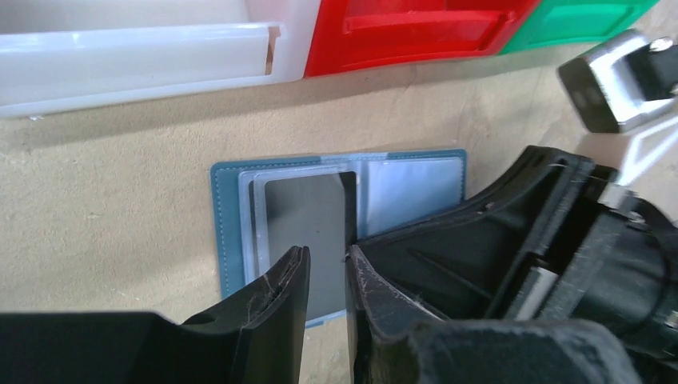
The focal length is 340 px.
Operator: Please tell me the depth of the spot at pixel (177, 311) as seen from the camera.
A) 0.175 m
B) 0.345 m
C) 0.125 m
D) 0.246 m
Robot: A) 0.175 m
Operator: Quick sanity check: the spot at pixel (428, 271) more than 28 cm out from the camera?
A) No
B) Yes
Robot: A) No
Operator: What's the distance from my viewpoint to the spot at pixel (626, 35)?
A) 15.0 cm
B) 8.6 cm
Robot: A) 15.0 cm
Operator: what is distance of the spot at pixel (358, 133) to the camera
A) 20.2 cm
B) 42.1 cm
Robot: A) 20.2 cm
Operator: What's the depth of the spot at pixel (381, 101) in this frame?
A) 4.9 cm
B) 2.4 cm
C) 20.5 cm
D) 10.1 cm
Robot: C) 20.5 cm
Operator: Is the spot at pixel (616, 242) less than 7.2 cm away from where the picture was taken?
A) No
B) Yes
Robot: A) No
